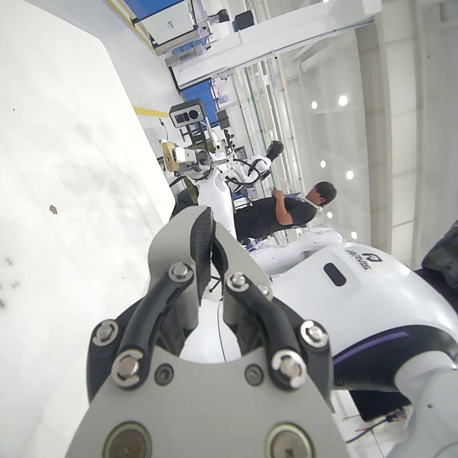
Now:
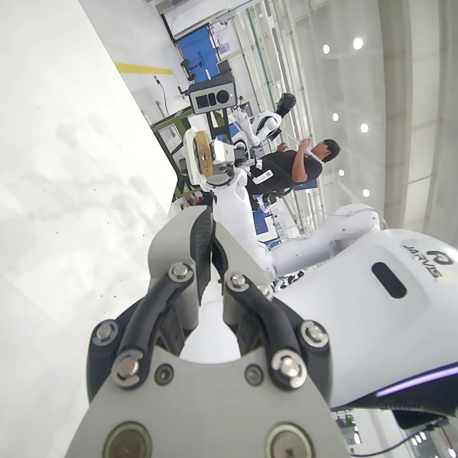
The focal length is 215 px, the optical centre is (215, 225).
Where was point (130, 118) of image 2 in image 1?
[141, 149]
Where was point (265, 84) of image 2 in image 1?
[259, 132]
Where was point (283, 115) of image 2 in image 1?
[272, 159]
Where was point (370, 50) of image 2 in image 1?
[354, 106]
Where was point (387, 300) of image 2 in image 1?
[332, 288]
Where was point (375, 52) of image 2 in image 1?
[358, 108]
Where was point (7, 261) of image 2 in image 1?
[55, 229]
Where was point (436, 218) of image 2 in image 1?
[420, 259]
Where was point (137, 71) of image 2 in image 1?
[145, 113]
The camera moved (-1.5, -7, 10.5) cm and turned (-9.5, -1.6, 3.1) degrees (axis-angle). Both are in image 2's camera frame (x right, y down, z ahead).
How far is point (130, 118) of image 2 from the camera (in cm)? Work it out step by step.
In image 1: (141, 149)
Lens distortion: small
Corrected for the turn = (141, 149) rotated by (9.5, 1.6, -3.1) degrees = (137, 111)
Parallax in x = 137 - 130 = 7 px, too small to triangulate
Estimated depth ≈ 56.6 cm
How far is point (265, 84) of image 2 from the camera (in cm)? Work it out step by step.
In image 1: (259, 132)
Lens distortion: small
Corrected for the turn = (259, 132) rotated by (9.5, 1.6, -3.1) degrees = (263, 82)
Parallax in x = 263 - 265 = -2 px, too small to triangulate
Estimated depth ≈ 520.0 cm
